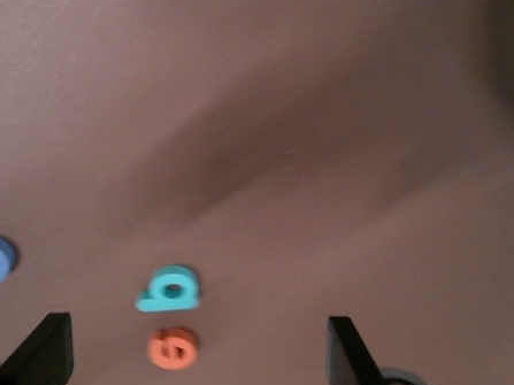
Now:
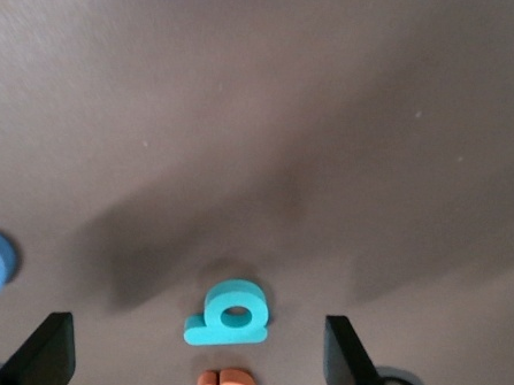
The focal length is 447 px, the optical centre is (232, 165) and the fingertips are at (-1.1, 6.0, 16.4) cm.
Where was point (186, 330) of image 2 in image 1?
[137, 301]
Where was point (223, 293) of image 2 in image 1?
[163, 275]
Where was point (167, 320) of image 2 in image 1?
[124, 294]
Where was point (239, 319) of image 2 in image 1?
[176, 293]
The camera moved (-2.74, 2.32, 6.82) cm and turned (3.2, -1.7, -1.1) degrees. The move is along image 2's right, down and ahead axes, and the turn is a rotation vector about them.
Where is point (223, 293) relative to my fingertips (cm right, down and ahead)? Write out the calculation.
Same point in image 1: (163, 275)
Lens distortion: small
Without the rotation = (163, 275) rotated by (-3.2, 1.7, 1.1) degrees = (173, 300)
Shift in x = 173 − 223 = -50 px
Pixels from centre = 173 − 232 = -59 px
Depth = (focal length × move right − pixels from centre × move ahead) ÷ shift = (447 × (-2.74) − (-59) × 6.82) ÷ (-50) = (-1224.78 − (-402.38)) ÷ (-50) = -822.4 ÷ (-50) = 16.4 cm
Right of the camera = (x − centre x) × depth ÷ focal length = (223 − 232) × 16.4 ÷ 447 = -0.3 cm
Down from the camera = (y − centre y) × depth ÷ focal length = (293 − 165) × 16.4 ÷ 447 = 4.7 cm
From the fingertips = (right, down, depth) − fingertips = (-0.3, 4.7, 16.4) − (-1.1, 6.0, 16.4) = (0.8, -1.3, 0.0) cm
Between the fingers? maybe
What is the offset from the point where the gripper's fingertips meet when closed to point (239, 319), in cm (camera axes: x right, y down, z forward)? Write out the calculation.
Same point in image 1: (176, 293)
Lens distortion: small
Without the rotation = (176, 293) rotated by (-3.2, 1.7, 1.1) degrees = (186, 319)
Shift in x = 186 − 239 = -53 px
Pixels from centre = 186 − 232 = -46 px
Depth = (focal length × move right − pixels from centre × move ahead) ÷ shift = (447 × (-2.74) − (-46) × 6.82) ÷ (-53) = (-1224.78 − (-313.72)) ÷ (-53) = -911.06 ÷ (-53) = 17.2 cm
Right of the camera = (x − centre x) × depth ÷ focal length = (239 − 232) × 17.2 ÷ 447 = 0.3 cm
Down from the camera = (y − centre y) × depth ÷ focal length = (319 − 165) × 17.2 ÷ 447 = 5.9 cm
From the fingertips = (right, down, depth) − fingertips = (0.3, 5.9, 17.2) − (-1.1, 6.0, 16.4) = (1.4, -0.1, 0.8) cm
Between the fingers? maybe
